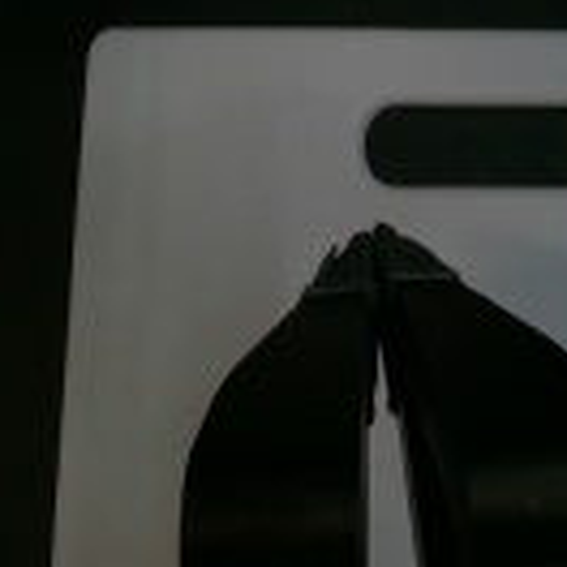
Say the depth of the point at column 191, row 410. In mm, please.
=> 235 millimeters
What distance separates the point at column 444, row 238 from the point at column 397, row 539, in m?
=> 0.076 meters
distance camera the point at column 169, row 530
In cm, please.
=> 23.1 centimeters
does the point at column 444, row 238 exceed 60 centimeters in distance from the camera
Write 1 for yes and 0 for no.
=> 0
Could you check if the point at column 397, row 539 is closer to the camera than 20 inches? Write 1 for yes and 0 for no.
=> 1
